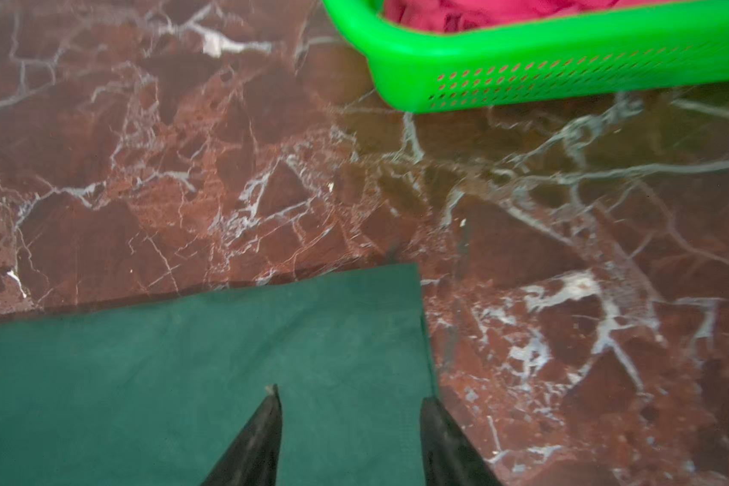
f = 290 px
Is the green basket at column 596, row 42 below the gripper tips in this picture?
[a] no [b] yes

a

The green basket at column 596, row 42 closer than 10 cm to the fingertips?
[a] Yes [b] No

b

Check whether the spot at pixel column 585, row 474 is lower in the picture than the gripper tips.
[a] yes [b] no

a

